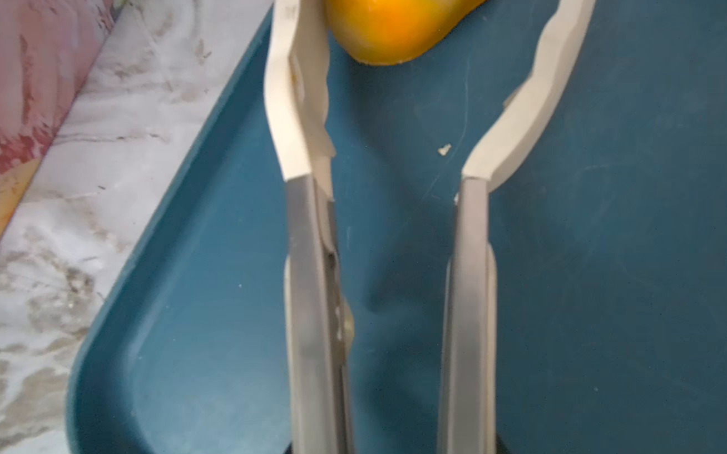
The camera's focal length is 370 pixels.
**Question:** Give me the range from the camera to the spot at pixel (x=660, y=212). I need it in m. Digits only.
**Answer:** 0.112

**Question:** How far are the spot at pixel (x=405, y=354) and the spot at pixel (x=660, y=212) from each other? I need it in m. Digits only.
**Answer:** 0.092

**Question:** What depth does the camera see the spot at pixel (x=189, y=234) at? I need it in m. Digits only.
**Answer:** 0.131

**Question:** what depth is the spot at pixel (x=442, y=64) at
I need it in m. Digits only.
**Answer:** 0.125

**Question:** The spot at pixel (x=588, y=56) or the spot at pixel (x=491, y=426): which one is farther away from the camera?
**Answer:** spot at pixel (x=588, y=56)

